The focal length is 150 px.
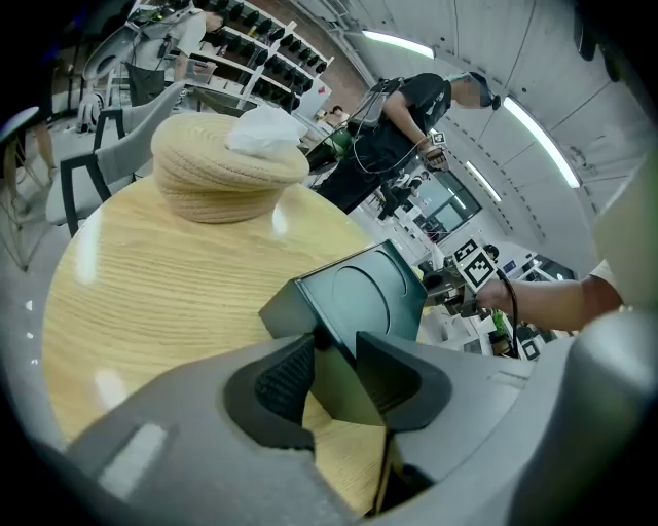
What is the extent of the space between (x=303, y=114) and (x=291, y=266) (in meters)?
3.873

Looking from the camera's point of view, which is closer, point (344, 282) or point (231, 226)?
point (344, 282)

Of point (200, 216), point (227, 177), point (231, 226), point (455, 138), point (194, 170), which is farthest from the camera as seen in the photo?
point (455, 138)

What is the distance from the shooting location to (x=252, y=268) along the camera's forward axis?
18.1 centimetres

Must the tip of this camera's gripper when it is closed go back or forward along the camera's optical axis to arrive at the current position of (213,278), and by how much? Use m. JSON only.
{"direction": "forward", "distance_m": 0.034}

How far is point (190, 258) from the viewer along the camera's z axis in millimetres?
136

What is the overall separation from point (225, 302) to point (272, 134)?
0.195 m

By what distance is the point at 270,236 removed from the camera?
22.6cm

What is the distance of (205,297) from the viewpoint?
12.9cm

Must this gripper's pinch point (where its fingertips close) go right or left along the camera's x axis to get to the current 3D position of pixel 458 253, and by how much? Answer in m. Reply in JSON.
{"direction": "right", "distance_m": 0.272}

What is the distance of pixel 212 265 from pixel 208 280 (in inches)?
0.76

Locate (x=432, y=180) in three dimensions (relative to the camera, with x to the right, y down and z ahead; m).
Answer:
(3.733, -2.858, 4.752)

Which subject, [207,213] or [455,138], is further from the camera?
[455,138]

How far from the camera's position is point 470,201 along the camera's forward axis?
4239 millimetres

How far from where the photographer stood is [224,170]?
11.5cm

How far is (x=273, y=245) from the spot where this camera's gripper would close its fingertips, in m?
0.162

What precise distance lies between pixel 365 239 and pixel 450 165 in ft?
21.608

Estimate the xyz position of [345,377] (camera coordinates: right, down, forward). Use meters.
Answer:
(0.012, 0.094, 0.104)

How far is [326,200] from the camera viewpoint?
1.363ft

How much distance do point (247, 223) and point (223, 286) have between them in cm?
10.3

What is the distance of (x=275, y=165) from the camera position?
0.568 feet

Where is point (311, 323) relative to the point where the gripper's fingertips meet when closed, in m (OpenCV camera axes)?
(-0.023, -0.002, 0.007)

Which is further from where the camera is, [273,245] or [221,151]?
[273,245]

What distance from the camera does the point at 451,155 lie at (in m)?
3.860

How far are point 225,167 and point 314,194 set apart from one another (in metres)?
0.290

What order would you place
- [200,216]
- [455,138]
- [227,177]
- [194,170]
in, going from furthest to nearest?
[455,138] → [200,216] → [227,177] → [194,170]

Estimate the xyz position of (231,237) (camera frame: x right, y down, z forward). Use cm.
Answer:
(-12.8, -2.7, 18.3)
